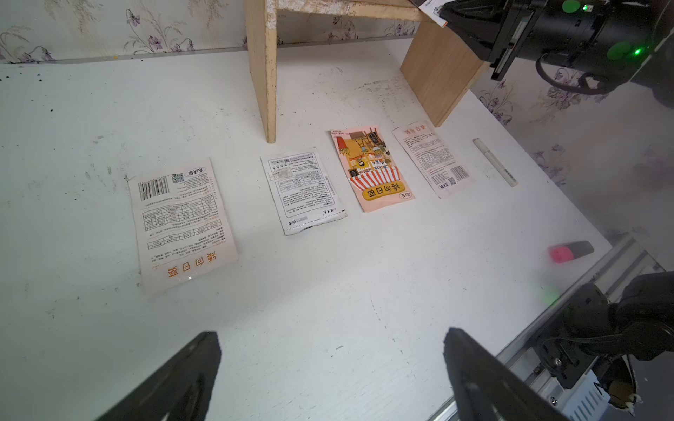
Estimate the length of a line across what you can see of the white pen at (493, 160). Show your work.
Real size ≈ 13.4 cm
Endpoints: (474, 138), (515, 185)
Size in pixels = √((515 - 474)² + (185 - 138)²) = 62 px
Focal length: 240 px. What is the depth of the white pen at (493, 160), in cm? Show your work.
Depth = focal length · real size / size in pixels = 240 · 13.4 / 62 = 51.9 cm
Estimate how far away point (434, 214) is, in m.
0.44
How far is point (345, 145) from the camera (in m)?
0.46
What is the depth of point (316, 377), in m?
0.29
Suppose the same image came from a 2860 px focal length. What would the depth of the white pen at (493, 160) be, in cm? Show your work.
Depth = focal length · real size / size in pixels = 2860 · 13.4 / 62 = 618.1 cm
